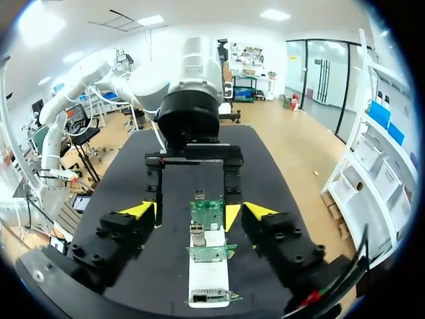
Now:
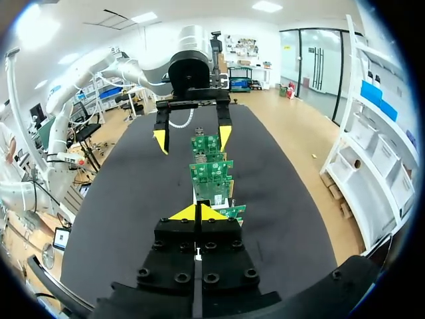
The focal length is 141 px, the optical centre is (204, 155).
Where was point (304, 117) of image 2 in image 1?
[307, 131]
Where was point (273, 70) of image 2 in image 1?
[277, 80]
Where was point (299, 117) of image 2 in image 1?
[302, 131]
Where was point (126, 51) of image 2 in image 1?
[131, 54]
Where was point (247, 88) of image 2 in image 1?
[251, 98]
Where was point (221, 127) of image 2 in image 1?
[228, 207]
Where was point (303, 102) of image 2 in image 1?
[307, 114]
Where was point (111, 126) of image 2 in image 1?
[111, 130]
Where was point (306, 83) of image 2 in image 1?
[310, 94]
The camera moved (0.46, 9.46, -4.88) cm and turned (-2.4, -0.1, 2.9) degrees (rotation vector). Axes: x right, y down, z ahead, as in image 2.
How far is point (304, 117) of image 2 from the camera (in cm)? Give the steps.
In image 1: (307, 131)
Lens distortion: too large to triangulate
Depth: about 221.7 cm
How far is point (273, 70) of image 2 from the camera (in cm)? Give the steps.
In image 1: (277, 80)
Lens distortion: too large to triangulate
Depth: about 345.1 cm
